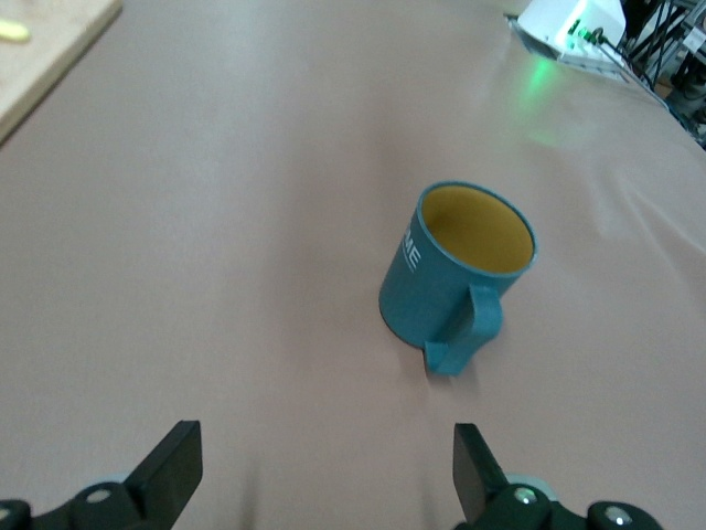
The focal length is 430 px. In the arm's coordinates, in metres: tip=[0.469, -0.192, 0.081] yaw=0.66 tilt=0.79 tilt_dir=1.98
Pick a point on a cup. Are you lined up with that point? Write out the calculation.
Cup: pixel (469, 243)
Spot straight below the gripper: (301, 481)
Offset right in the picture ~ 0.103 m
Offset up in the picture ~ 0.149 m
Picture right, in the arm's axes = (cos(yaw), sin(yaw)) = (cos(0.66), sin(0.66)) = (0.790, 0.613)
Picture up, in the arm's axes = (-sin(yaw), cos(yaw)) = (-0.613, 0.790)
Move = offset right * picture right + offset up * picture up = 0.103 * (0.790, 0.613) + 0.149 * (-0.613, 0.790) = (-0.010, 0.181) m
Target = tip + move = (0.469, -0.192) + (-0.010, 0.181) = (0.459, -0.011) m
Distance to move = sqrt((-0.010)**2 + 0.181**2) = 0.181 m
Lined up (within 0.02 m)? 0.181 >= 0.02, so no
